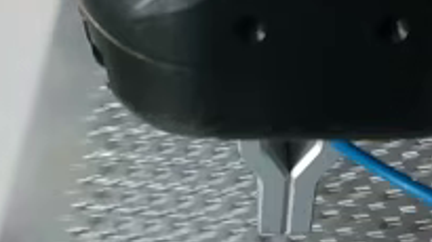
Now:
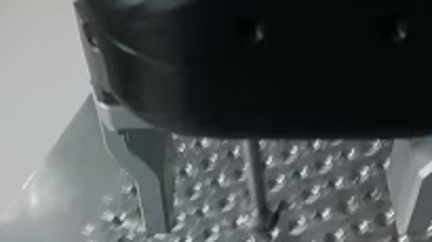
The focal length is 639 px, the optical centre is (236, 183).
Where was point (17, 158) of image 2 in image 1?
out of view
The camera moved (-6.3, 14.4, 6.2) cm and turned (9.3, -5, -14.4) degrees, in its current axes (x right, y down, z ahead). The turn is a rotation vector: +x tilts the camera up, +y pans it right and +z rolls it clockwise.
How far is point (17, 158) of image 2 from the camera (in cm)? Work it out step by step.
Match in image 1: out of view, so can't triangulate
Depth ≈ 39.3 cm
